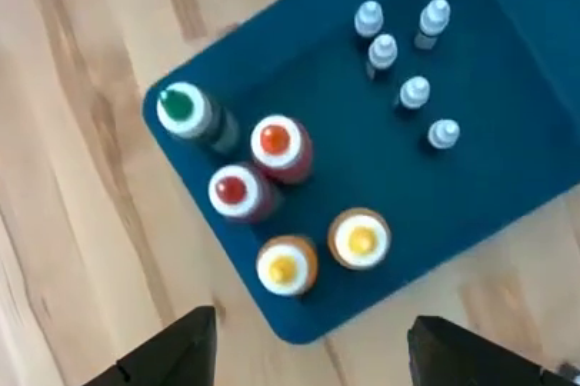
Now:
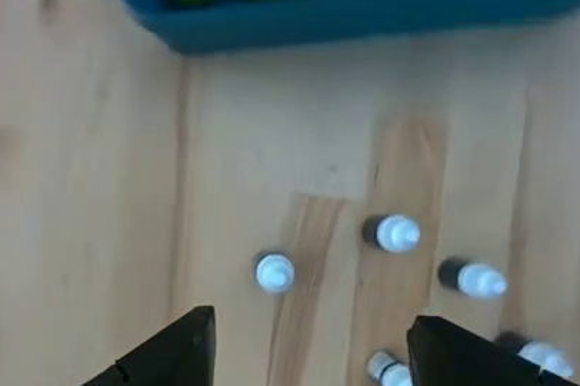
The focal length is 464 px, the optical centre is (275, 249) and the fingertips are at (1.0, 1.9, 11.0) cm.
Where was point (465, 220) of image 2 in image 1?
[559, 331]
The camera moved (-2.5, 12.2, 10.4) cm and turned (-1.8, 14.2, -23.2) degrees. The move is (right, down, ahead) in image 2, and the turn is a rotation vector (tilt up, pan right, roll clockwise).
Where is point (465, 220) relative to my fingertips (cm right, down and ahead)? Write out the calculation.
Match in image 1: (559, 331)
Lens distortion: small
Corrected for the turn = (559, 331) rotated by (1.8, -14.2, 23.2) degrees = (376, 382)
Shift in y = 382 - 220 = 162 px
Pixels from centre = 382 - 249 = 133 px
Depth = (focal length × move down - pixels from centre × move ahead) / shift = (464 × 12.2 - 133 × 10.4) / 162 = (5660.8 - 1383.2) / 162 = 4277.6 / 162 = 26.4 cm
Right of the camera = (x - centre x) × depth / focal length = (465 - 275) × 26.4 / 464 = 10.8 cm
Down from the camera = (y - centre y) × depth / focal length = (220 - 249) × 26.4 / 464 = -1.6 cm
Offset = (right, down, depth) - fingertips = (10.8, -1.6, 26.4) - (1.0, 1.9, 11.0) = (9.8, -3.5, 15.4) cm
Is that point where the fingertips would close? no
